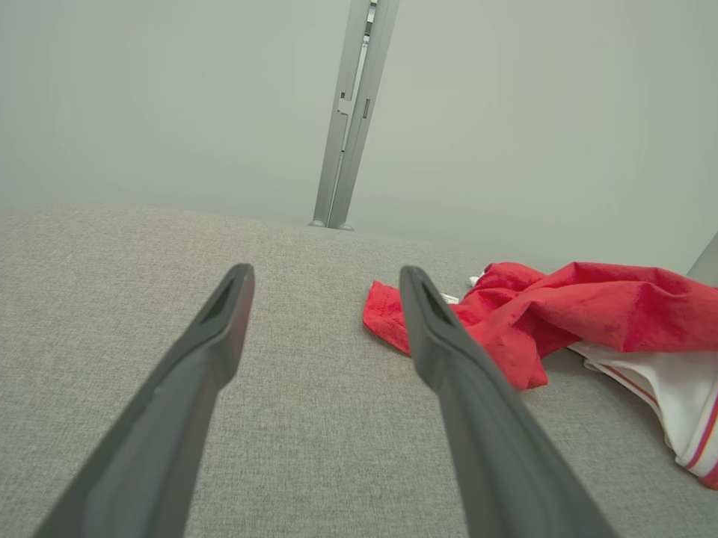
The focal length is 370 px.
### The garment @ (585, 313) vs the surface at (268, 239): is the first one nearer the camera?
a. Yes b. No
a

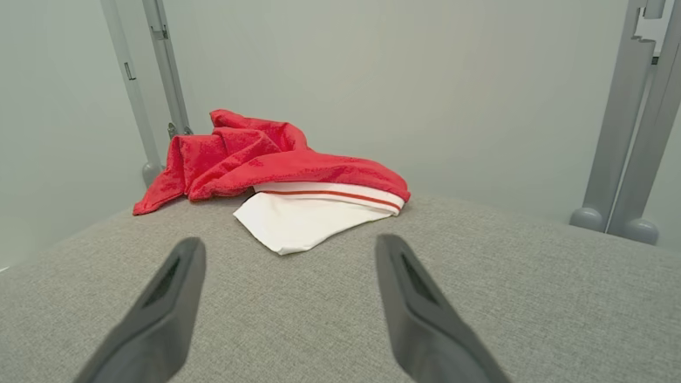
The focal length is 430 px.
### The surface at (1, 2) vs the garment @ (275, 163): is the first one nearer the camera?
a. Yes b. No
b

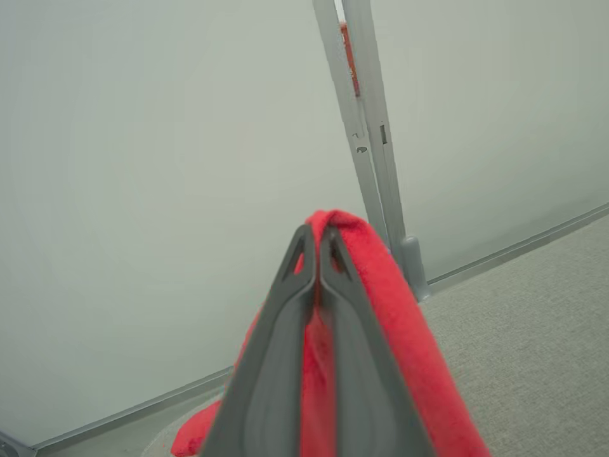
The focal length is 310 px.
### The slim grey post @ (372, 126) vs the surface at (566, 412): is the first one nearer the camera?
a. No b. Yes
a

